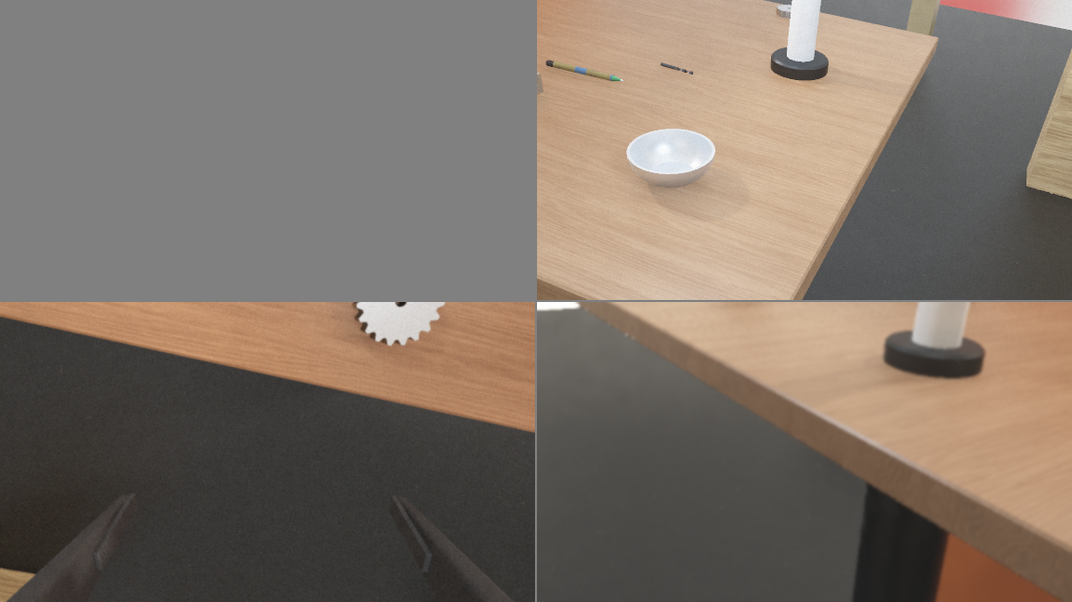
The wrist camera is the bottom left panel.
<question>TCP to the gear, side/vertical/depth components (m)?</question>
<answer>0.085 meters to the right, 0.072 meters up and 0.094 meters forward, gripper frame.</answer>
